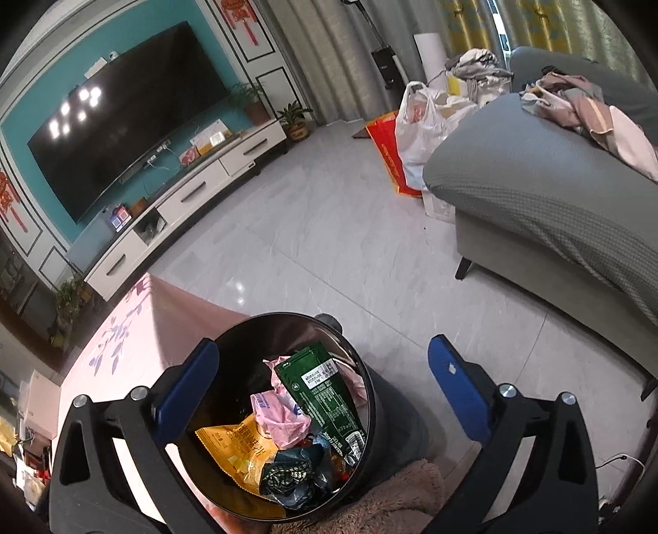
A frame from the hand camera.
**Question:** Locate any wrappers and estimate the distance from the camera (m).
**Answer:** column 288, row 419, 0.21 metres

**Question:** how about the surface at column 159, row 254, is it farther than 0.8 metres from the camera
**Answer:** yes

